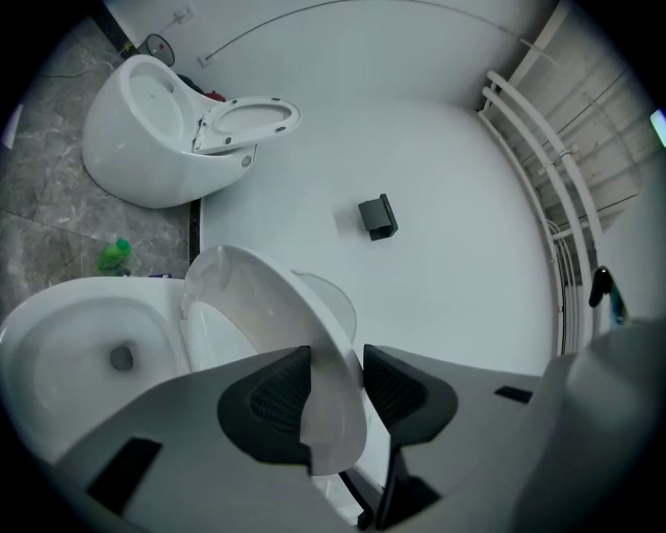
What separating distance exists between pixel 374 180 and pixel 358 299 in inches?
25.12

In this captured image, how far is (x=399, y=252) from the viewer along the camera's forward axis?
736 mm

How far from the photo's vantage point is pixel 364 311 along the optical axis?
27.22 inches

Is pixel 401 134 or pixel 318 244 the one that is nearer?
pixel 318 244

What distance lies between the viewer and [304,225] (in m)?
0.747

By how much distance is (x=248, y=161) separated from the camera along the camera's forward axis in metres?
0.534

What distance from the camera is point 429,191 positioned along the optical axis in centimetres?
78.9

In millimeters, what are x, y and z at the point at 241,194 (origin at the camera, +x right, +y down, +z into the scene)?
(-528, -411, 770)

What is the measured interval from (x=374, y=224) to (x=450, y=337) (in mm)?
707

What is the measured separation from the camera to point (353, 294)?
2.306 ft

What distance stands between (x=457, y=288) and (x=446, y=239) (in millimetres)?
272

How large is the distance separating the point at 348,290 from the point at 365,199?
1.563ft

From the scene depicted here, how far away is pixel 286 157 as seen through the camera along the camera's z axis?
2.638 ft

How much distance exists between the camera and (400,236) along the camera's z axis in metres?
0.747

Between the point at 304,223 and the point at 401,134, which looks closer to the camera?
the point at 304,223

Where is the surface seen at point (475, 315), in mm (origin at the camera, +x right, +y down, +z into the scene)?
(791, 281, 693)
